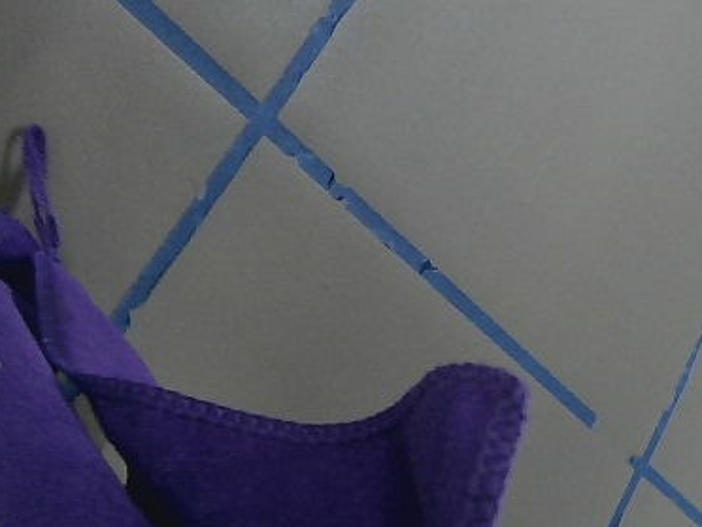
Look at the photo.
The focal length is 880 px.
The surface at (x=293, y=108) is how far from the surface at (x=574, y=299)? Tell me briefly.

Just about 0.240 m.

The surface at (x=17, y=488) is how far from the surface at (x=53, y=244)? Tell me briefly.

Just about 0.141 m.

The surface at (x=351, y=395) is how far from the surface at (x=72, y=284)? Tell me briefly.

Just about 0.164 m.

Compared with the surface at (x=351, y=395), is the surface at (x=72, y=284) closer to the camera? Write 1 for yes and 0 for no.

1

Please compare the surface at (x=17, y=488) and the surface at (x=293, y=108) and say which is nearer to the camera. Tell me briefly.

Looks like the surface at (x=17, y=488).

So how far away from us is the surface at (x=53, y=244) in this picture? Tell me briefly.

Roughly 0.358 m.

